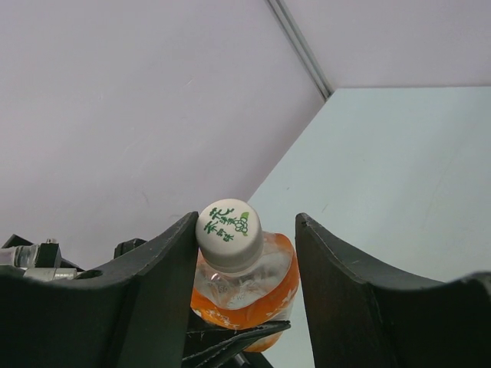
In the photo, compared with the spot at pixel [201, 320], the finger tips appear higher.
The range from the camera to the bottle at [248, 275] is 15 centimetres.
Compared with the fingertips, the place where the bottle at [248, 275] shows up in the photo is lower.
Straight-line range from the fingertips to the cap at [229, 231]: 2 centimetres.
